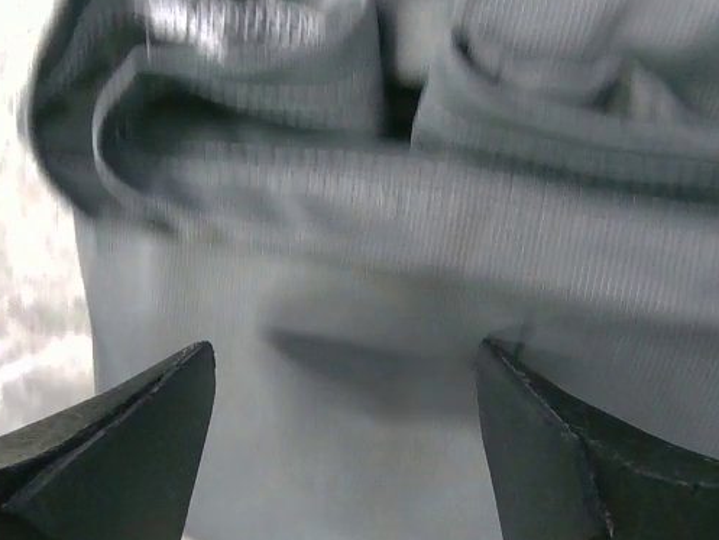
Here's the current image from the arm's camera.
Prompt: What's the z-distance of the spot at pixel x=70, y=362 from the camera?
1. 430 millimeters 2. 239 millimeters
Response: 2

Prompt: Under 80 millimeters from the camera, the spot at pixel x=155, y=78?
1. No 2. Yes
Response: 1

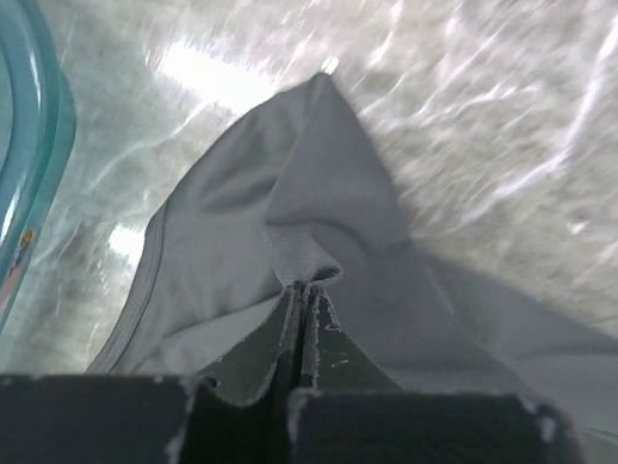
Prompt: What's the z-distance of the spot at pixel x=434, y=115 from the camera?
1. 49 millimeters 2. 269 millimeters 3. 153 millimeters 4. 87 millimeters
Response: 2

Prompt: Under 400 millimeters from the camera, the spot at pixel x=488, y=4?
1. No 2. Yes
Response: 2

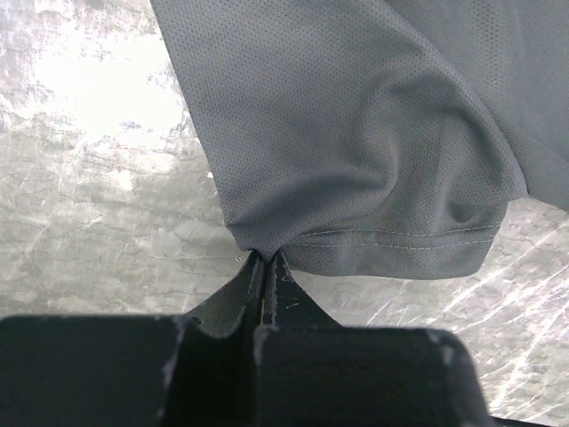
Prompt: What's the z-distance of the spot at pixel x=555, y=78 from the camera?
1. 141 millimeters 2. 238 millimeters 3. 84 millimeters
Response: 1

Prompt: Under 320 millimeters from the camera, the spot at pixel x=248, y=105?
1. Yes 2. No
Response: 1

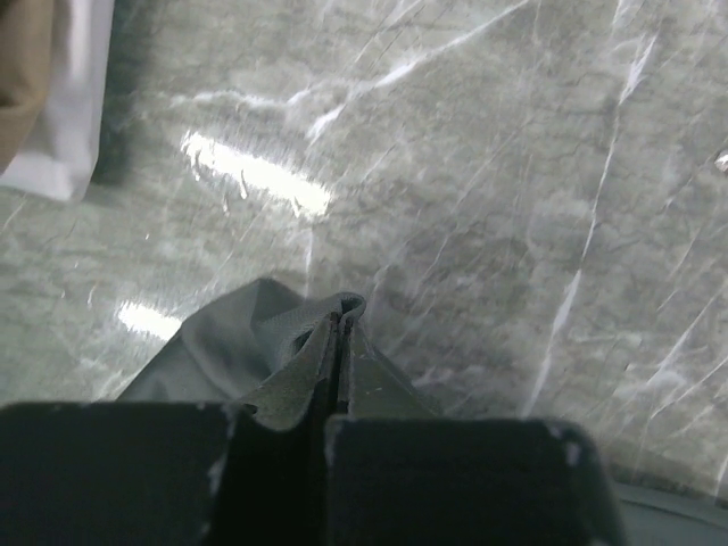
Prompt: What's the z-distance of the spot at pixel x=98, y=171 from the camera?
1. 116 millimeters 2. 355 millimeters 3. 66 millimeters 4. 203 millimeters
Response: 4

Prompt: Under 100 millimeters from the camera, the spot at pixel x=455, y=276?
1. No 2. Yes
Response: 1

